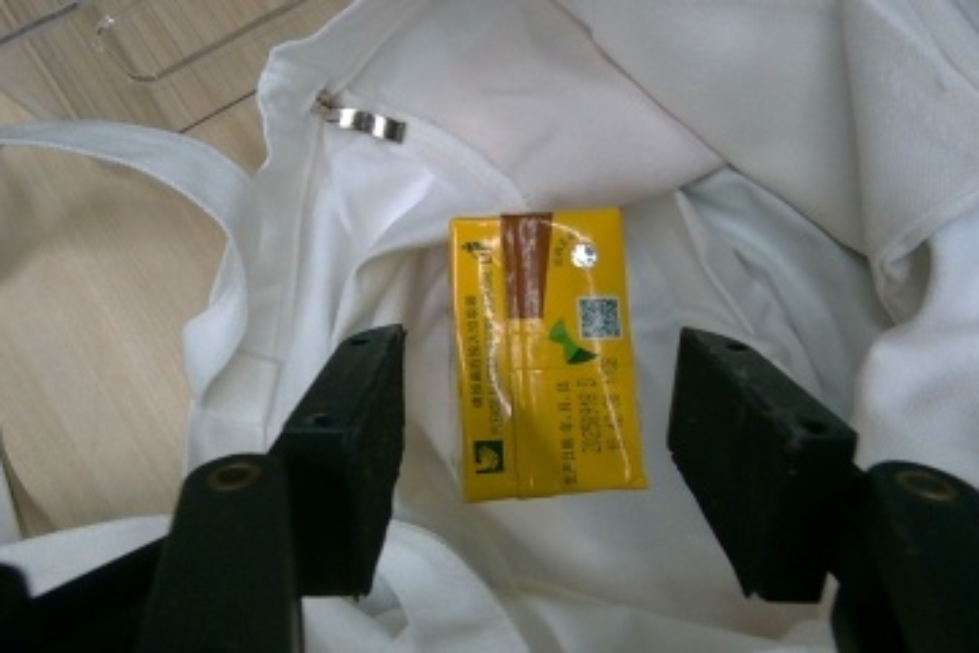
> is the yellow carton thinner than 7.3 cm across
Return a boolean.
True
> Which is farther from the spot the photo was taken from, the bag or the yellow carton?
bag
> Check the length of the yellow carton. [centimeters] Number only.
6.0
